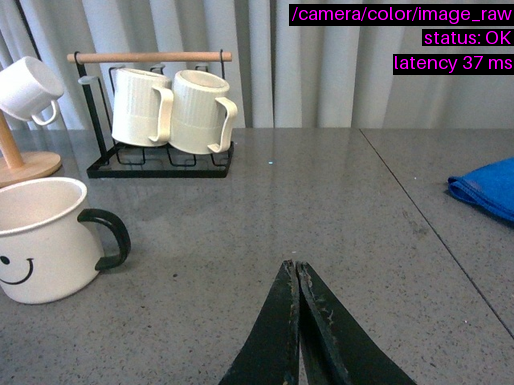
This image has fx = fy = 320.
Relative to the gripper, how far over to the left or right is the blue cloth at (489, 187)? About 28.4 cm to the right.
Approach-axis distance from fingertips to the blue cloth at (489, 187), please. Looks like 27.7 cm.
